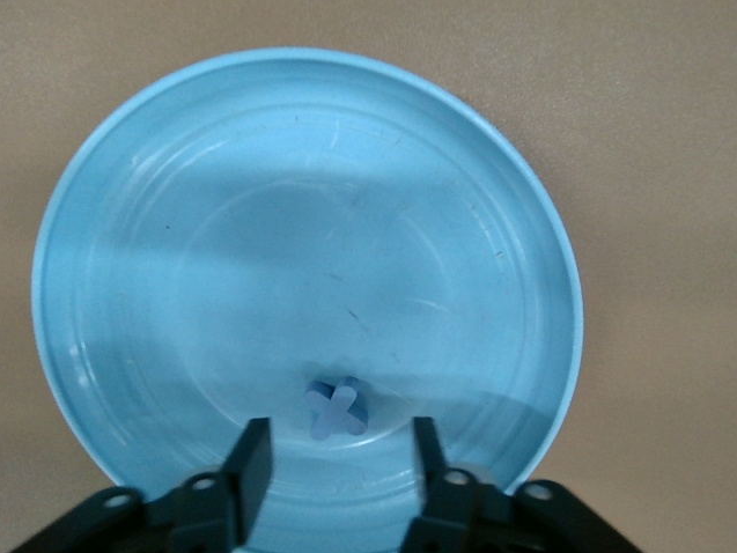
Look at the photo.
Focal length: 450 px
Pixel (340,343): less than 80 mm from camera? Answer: no
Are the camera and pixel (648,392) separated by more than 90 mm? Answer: yes
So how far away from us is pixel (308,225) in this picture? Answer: 171 mm
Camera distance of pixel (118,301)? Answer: 178 mm
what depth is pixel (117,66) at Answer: 164 mm
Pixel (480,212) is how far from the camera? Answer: 162 mm
